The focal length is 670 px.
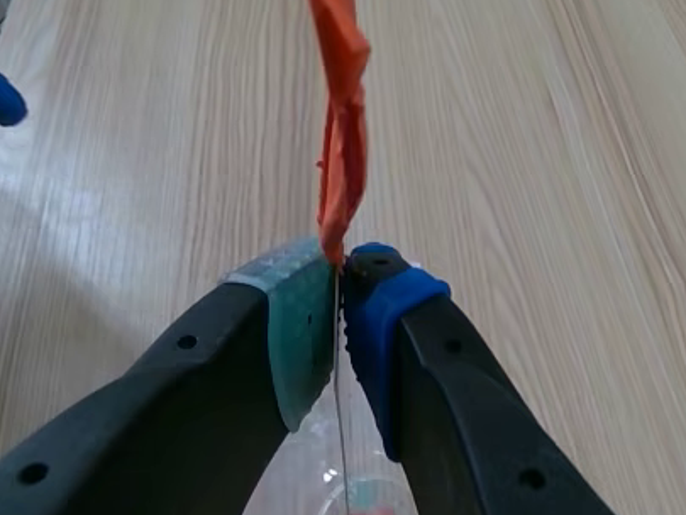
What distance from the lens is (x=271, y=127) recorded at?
40.0cm

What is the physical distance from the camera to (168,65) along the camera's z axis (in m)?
0.430

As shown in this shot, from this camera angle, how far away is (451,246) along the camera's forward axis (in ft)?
1.154

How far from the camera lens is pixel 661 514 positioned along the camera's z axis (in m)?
0.272

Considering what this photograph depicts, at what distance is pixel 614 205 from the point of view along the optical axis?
0.367 m

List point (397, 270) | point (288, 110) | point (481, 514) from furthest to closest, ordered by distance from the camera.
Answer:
point (288, 110), point (397, 270), point (481, 514)

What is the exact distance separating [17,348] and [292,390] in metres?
0.253

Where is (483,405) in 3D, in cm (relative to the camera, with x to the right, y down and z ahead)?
(1.6, 1.7, 7.5)

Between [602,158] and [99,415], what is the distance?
0.372 metres

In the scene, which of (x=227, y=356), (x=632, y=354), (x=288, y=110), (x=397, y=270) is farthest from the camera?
(x=288, y=110)

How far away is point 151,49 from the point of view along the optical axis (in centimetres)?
43.7

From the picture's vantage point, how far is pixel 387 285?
0.105m

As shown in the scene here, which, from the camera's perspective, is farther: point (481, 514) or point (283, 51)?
point (283, 51)

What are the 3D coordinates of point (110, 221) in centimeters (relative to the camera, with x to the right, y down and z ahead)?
(-12.1, -1.9, 36.1)

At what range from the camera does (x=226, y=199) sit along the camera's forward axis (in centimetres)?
36.9

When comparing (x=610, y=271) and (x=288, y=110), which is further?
(x=288, y=110)

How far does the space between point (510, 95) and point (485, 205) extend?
95 millimetres

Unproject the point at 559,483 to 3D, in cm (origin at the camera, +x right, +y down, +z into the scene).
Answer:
(2.1, 2.2, 6.3)

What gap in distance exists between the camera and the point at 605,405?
0.300 metres

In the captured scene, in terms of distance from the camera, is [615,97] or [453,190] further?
[615,97]

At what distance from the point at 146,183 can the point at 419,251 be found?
0.155m

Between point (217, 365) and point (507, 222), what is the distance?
0.965 ft

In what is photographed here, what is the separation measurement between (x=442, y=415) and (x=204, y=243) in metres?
0.287
